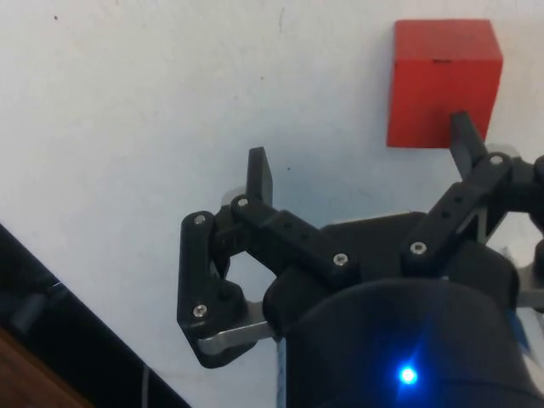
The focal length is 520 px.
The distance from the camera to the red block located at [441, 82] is 9.6 in.
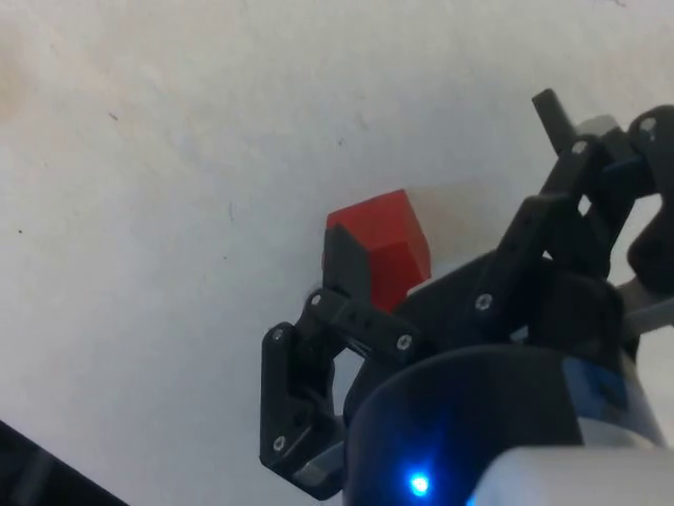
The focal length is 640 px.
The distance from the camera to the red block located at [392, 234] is 13.4 in.
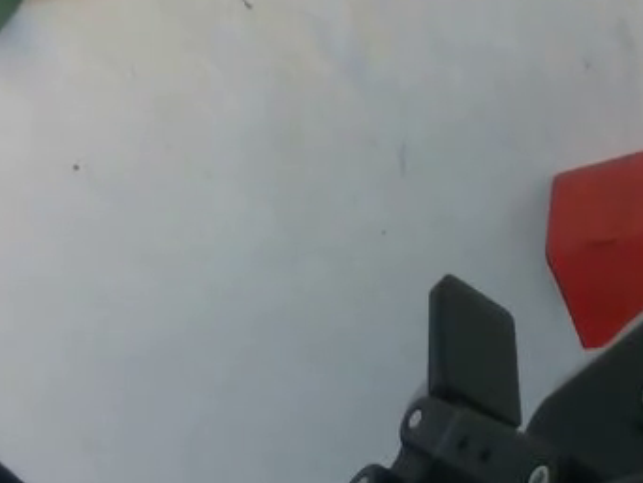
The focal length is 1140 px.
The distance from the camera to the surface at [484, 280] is 18.8 in.
